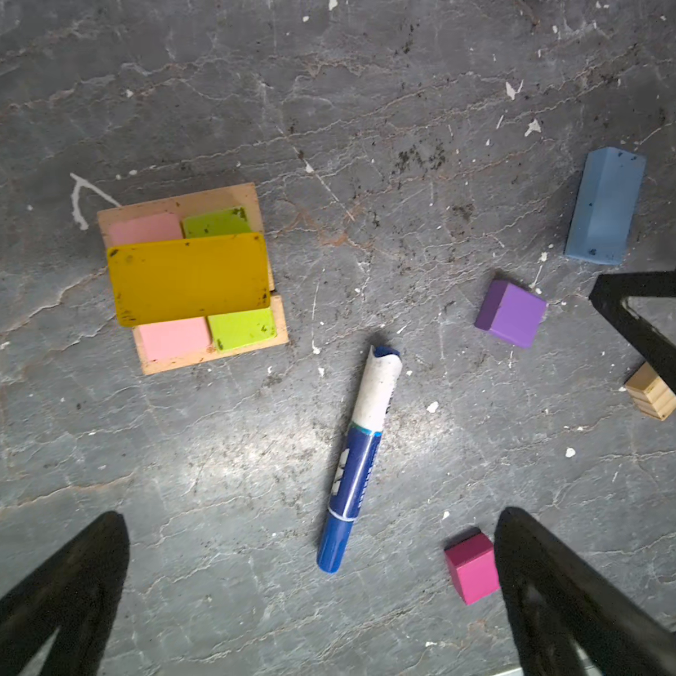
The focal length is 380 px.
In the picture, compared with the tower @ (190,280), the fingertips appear lower.
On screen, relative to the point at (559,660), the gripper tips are higher.
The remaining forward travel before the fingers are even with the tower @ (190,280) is 7.5 cm.
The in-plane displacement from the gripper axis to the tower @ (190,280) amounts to 4.5 cm to the left and 3.6 cm up.
